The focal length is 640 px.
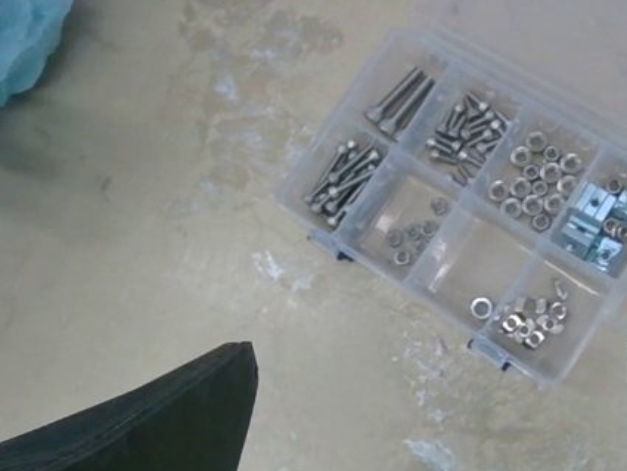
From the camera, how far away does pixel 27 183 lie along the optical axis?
51.0cm

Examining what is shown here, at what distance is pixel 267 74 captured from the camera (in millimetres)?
463

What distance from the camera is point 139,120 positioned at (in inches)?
19.29

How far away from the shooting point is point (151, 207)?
1.546ft

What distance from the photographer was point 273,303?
1.395 feet

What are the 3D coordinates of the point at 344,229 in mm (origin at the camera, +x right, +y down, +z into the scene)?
(21, -4, 400)

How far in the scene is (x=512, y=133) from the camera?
0.388 meters

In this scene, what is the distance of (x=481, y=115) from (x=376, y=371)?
173mm

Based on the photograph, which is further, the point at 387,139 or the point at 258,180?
the point at 258,180

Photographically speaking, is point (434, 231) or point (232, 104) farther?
point (232, 104)

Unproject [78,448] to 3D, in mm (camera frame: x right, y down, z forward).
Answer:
(-29, 27, 90)

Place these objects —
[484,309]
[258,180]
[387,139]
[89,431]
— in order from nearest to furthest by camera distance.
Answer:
[89,431] → [484,309] → [387,139] → [258,180]

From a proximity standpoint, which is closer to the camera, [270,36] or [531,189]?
[531,189]

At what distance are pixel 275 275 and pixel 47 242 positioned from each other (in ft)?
0.563

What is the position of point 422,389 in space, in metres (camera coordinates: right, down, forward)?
(0.066, 0.093, 0.380)

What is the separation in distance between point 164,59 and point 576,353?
35.2cm

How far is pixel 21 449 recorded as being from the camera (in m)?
0.093

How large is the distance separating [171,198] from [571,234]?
269mm

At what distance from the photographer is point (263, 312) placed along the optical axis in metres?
0.426

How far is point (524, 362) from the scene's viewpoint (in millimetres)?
356

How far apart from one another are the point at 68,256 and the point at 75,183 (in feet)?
0.170

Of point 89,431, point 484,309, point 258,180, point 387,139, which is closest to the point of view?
point 89,431

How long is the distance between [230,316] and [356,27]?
0.697ft
